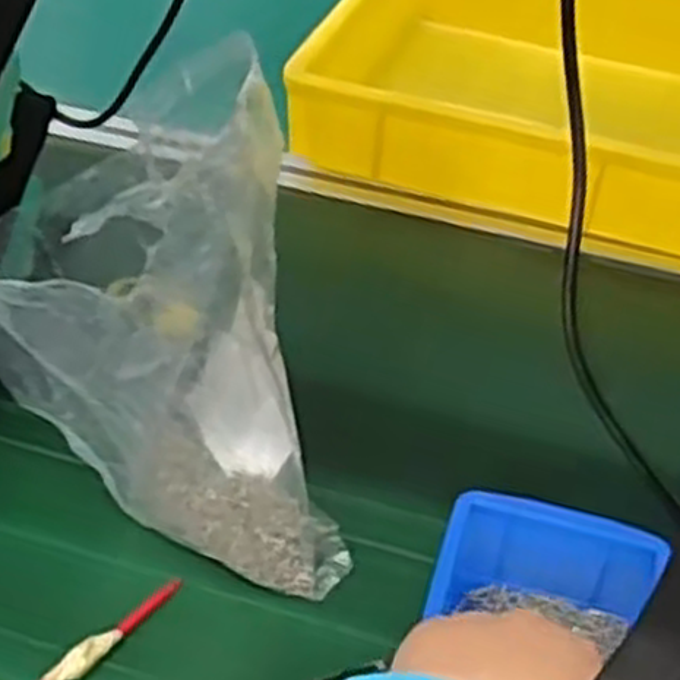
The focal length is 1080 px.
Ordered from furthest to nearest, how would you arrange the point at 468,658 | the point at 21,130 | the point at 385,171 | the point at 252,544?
the point at 385,171 → the point at 21,130 → the point at 252,544 → the point at 468,658

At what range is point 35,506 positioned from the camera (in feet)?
1.785

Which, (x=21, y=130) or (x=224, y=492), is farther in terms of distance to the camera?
(x=21, y=130)

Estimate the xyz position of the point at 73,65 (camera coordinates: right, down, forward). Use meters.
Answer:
(-0.355, -0.367, 1.440)

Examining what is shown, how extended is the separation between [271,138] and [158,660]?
0.273 m

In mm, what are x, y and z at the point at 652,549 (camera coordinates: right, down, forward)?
(139, 93, 475)

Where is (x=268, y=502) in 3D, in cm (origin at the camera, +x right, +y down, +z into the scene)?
(-3.5, 8.0, 52.9)

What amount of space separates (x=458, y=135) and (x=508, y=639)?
0.423 meters

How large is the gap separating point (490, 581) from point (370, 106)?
34.6 cm

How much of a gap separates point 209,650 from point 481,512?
0.169 metres

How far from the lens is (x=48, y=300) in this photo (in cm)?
42.2

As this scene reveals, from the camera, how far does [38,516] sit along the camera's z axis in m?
0.545

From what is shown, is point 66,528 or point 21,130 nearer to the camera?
point 66,528

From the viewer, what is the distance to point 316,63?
28.63 inches

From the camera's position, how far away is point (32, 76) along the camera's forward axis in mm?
1373

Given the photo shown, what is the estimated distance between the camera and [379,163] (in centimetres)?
74.0

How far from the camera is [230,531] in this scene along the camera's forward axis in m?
0.524

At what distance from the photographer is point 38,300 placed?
1.387 feet

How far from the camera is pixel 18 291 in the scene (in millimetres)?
422

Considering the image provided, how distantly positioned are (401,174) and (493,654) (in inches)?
16.99

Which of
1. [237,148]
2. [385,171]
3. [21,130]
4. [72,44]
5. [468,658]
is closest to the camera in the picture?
[468,658]

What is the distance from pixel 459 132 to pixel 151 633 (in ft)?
1.260
